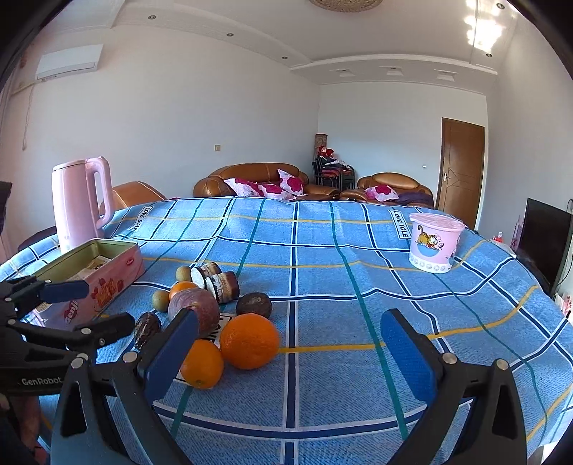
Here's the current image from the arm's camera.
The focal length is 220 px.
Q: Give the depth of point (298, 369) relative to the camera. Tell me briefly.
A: Close to 0.16 m.
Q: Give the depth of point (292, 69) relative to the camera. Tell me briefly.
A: Close to 3.17 m.
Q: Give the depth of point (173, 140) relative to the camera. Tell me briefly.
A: Close to 2.11 m.
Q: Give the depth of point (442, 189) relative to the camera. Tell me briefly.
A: Close to 3.25 m.
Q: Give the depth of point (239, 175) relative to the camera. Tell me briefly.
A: Close to 2.71 m.
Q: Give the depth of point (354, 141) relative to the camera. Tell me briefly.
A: Close to 3.94 m.
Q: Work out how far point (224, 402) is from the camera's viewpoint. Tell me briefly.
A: Roughly 0.12 m.
